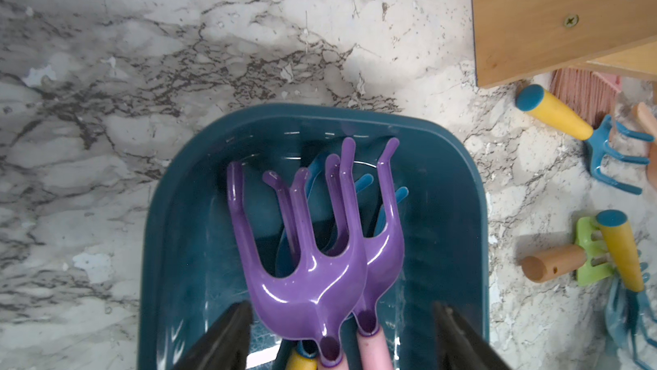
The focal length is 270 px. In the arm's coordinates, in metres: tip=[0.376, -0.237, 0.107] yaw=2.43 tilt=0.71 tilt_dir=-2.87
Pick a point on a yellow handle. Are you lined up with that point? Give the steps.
Yellow handle: pixel (610, 220)
Going straight down, the gripper lands at: (297, 275)
Error right in the picture ≈ 0.352 m
Error up in the picture ≈ 0.012 m
Picture right, in the arm's axes = (cos(yaw), sin(yaw)) = (cos(2.43), sin(2.43)) = (-0.757, 0.653)
Picture up, in the arm's axes = (-sin(yaw), cos(yaw)) = (-0.653, -0.757)
Move = error right × picture right + error up × picture up = 0.352 × (-0.757, 0.653) + 0.012 × (-0.653, -0.757) = (-0.274, 0.221) m
Goal = tip + move = (0.376, -0.237) + (-0.274, 0.221) = (0.102, -0.016) m
Length of the move = √((-0.274)² + 0.221²) = 0.352 m
Lined up (within 0.02 m)? 0.352 ≥ 0.02, so no
